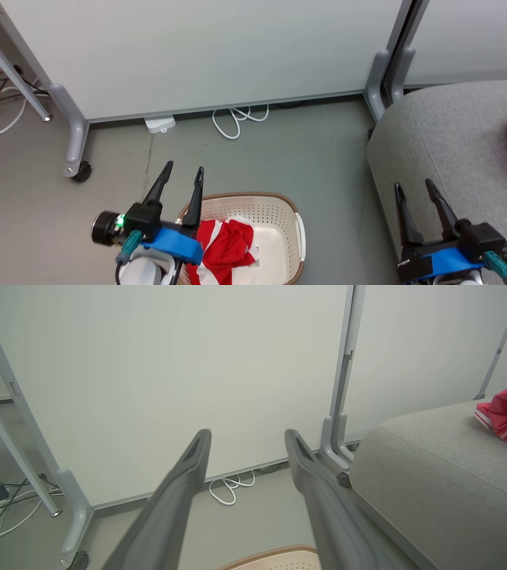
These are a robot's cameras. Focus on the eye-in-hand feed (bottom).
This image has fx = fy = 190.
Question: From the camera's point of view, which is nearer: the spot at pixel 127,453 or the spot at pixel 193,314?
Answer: spot at pixel 193,314

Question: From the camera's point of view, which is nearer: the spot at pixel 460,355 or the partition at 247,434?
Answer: partition at 247,434

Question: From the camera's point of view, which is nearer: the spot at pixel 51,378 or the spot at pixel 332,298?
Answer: spot at pixel 51,378

